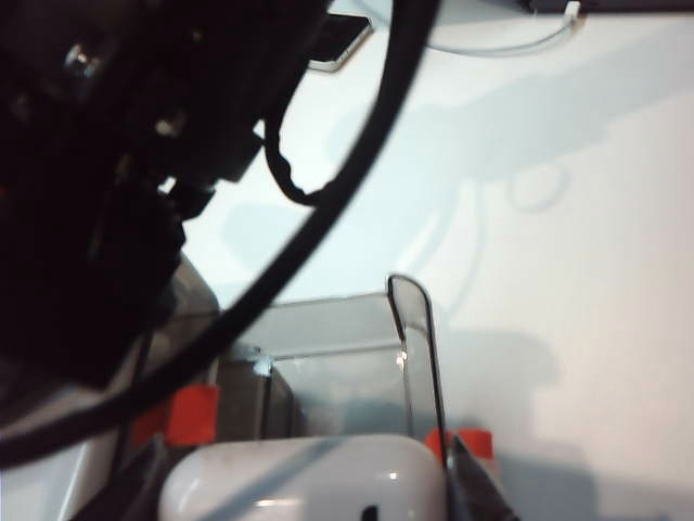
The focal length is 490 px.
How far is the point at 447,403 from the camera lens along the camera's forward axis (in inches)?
10.16

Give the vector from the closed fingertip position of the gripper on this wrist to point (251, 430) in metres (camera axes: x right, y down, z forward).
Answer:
(-0.038, 0.038, 0.129)

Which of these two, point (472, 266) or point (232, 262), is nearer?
point (472, 266)

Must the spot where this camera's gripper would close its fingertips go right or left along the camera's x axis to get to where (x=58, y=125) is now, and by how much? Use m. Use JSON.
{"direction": "left", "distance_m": 0.045}

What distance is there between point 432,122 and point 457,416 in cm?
23.1

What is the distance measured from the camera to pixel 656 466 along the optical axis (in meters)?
0.221

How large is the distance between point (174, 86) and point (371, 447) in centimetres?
7.8

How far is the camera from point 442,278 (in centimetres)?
30.2

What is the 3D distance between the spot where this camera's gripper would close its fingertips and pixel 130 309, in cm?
5.2

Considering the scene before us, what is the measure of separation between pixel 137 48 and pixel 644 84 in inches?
14.73

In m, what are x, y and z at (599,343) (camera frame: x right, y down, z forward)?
(0.127, 0.043, 0.258)

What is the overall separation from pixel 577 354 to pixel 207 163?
0.726ft

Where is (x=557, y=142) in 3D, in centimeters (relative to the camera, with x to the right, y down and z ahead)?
(14.0, -8.3, 34.4)

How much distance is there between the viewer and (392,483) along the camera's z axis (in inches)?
3.34

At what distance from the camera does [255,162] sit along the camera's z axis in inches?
15.96

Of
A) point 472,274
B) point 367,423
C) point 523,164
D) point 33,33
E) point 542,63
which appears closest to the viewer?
point 33,33

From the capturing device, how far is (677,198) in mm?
297

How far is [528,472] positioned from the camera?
0.231 meters

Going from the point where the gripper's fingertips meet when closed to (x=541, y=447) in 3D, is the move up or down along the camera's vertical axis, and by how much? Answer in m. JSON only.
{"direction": "down", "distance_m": 0.051}

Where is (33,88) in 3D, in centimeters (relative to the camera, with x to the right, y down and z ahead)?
(-5.7, -3.1, 8.7)

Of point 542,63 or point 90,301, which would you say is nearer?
point 90,301

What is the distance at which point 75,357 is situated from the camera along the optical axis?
0.340 feet

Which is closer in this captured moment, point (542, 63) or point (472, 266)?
point (472, 266)

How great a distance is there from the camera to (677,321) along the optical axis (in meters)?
0.255

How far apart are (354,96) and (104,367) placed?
363mm

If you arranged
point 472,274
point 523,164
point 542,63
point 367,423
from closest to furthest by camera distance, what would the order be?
point 367,423, point 472,274, point 523,164, point 542,63

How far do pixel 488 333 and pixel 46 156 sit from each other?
0.769 feet
